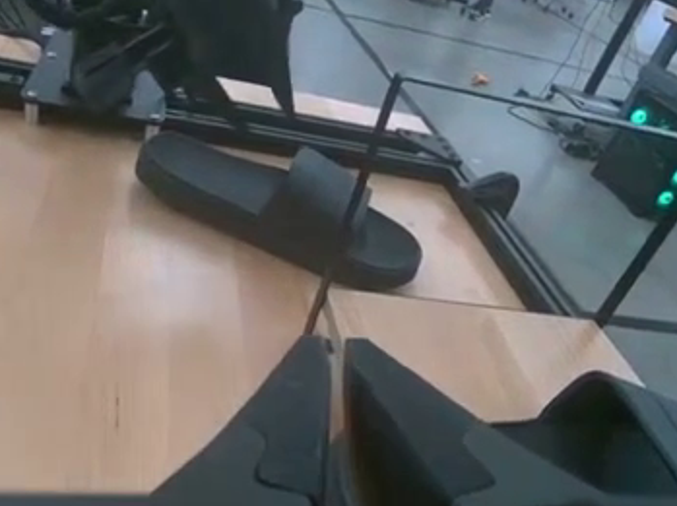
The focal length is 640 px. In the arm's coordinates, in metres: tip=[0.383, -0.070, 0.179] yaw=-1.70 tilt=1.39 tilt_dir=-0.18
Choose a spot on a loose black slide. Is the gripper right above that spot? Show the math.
Loose black slide: at (278, 210)
Spot straight below the gripper: below the image
Error right in the image ≈ 0.025 m
Error up in the image ≈ 0.342 m
Image right, in the arm's axes = (cos(yaw), sin(yaw)) = (cos(-1.70), sin(-1.70)) = (-0.129, -0.992)
Image up, in the arm's axes = (-sin(yaw), cos(yaw)) = (0.992, -0.129)
Move = error right · image right + error up · image up = 0.025 · (-0.129, -0.992) + 0.342 · (0.992, -0.129) = (0.336, -0.069) m
New position = tip + move = (0.383, -0.070) + (0.336, -0.069) = (0.719, -0.139) m
Length of the move = √(0.336² + (-0.069)²) = 0.343 m
Lined up (within 0.02 m)? 0.343 ≥ 0.02, so no
